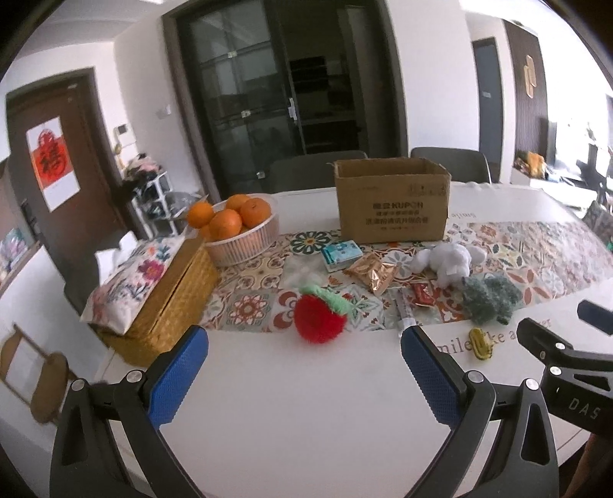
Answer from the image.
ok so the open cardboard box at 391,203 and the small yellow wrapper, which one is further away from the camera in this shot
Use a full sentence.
For the open cardboard box at 391,203 versus the small yellow wrapper, the deeper object is the open cardboard box.

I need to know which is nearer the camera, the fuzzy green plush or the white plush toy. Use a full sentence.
In this photo, of the fuzzy green plush and the white plush toy, the one closer to the camera is the fuzzy green plush.

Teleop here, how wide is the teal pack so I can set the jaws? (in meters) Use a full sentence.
Measured across, the teal pack comes to 0.076 metres.

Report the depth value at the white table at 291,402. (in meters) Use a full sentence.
The distance from the camera to the white table is 0.264 metres.

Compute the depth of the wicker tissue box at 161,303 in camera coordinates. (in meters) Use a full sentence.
The camera sees the wicker tissue box at 161,303 at a depth of 0.317 metres.

